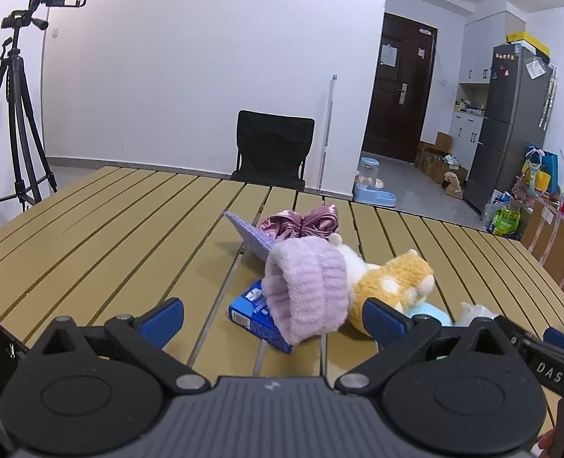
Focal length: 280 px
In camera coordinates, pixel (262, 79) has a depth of 5.1 feet.
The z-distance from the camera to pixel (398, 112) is 11.5 feet.
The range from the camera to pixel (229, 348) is 0.8 feet.
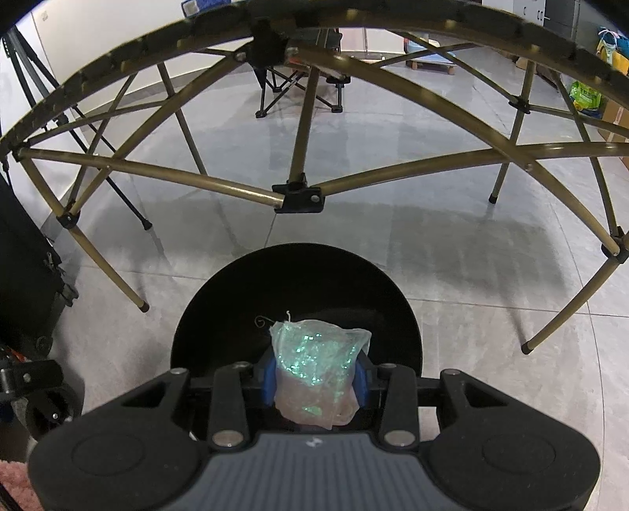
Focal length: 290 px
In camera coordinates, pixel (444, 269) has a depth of 1.9 feet.
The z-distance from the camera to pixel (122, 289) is 1.7 feet.
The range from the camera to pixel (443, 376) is 0.3 feet.
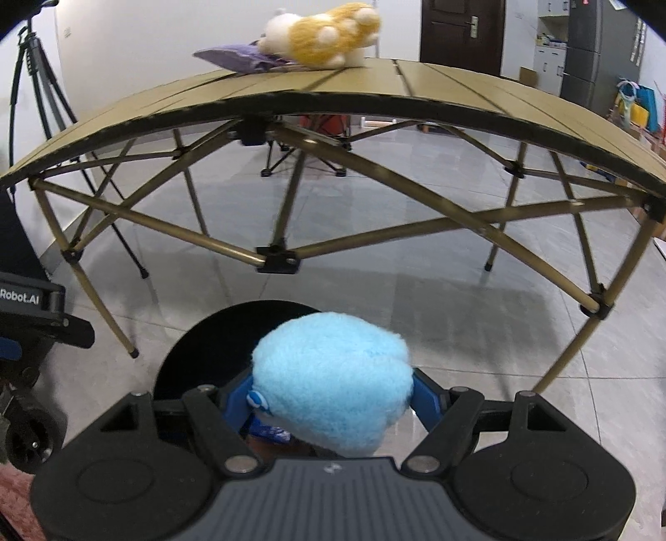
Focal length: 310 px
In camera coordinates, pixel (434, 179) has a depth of 3.7 feet.
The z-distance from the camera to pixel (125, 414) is 0.2 feet.
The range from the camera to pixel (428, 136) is 5.1 feet.
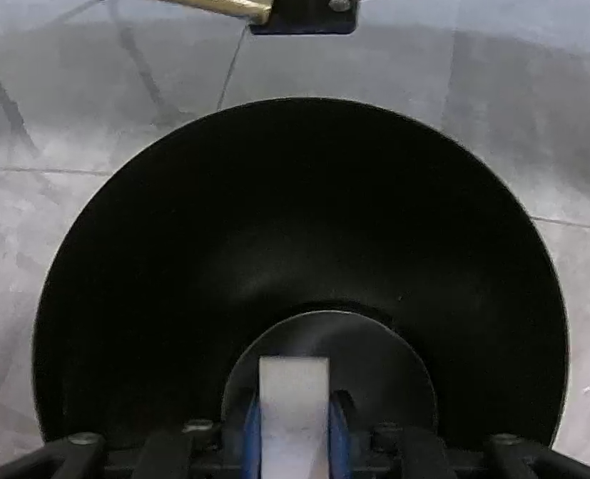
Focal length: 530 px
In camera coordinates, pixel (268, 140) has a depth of 0.8 feet.
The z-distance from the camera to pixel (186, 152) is 0.8 feet.
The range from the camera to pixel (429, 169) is 0.8 feet.
